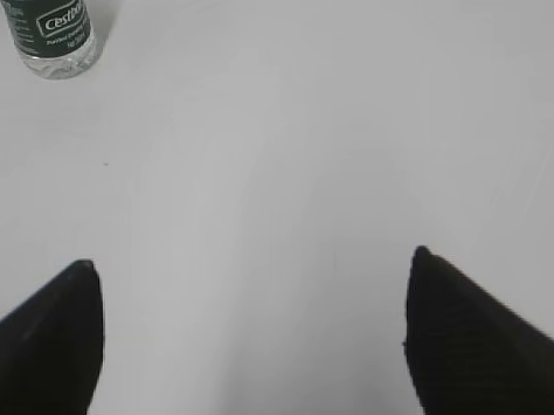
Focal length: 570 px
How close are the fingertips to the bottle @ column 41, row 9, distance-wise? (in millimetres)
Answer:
336 mm
